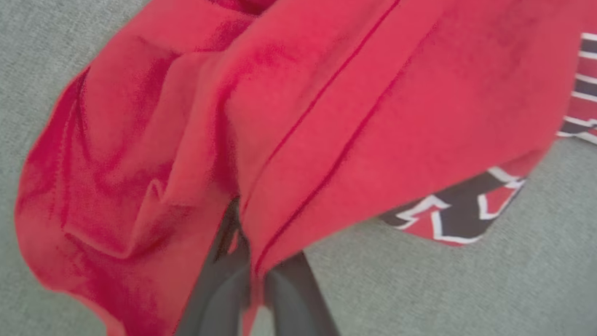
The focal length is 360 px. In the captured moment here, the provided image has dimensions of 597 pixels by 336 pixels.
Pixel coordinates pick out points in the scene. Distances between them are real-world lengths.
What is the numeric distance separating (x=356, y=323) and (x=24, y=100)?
19.4 cm

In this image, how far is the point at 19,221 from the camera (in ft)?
0.46

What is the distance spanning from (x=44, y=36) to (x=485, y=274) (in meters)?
0.26

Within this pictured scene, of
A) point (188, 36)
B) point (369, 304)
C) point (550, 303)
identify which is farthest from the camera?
point (550, 303)

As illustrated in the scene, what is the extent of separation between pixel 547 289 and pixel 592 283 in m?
0.04

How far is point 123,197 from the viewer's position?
0.482 ft

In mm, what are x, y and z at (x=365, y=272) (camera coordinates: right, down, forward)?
(33, 52, 187)

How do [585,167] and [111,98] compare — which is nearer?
[111,98]

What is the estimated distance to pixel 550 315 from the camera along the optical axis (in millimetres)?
230

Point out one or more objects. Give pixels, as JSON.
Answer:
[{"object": "garment", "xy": [378, 61]}]

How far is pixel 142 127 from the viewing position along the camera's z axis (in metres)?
0.15

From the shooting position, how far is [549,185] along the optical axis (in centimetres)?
21.8

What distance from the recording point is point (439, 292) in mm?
200

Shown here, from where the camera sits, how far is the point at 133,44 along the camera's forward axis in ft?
0.46

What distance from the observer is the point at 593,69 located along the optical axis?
0.586 ft

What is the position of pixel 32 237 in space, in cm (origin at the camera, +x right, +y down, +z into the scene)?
(-11.2, 3.0, 14.1)

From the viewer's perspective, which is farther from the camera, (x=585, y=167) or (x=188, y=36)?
(x=585, y=167)

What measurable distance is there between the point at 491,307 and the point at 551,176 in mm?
82
